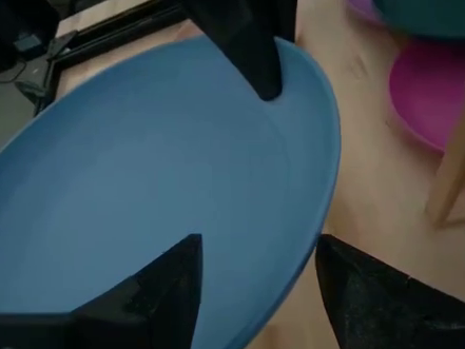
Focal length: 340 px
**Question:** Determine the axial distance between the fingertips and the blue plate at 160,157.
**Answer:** 0.084 meters

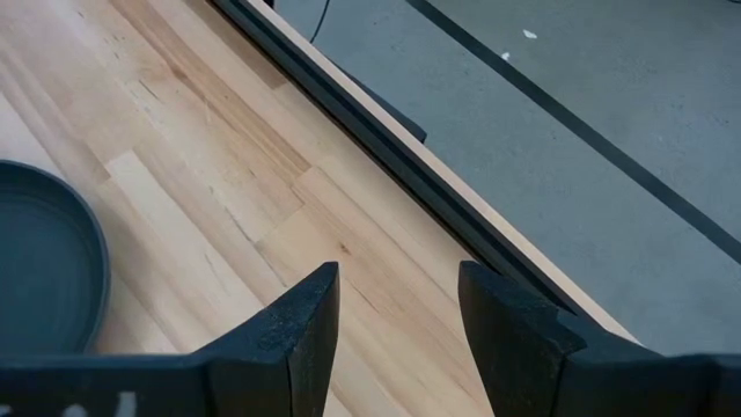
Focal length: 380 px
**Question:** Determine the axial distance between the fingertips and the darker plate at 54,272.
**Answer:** 0.117 meters

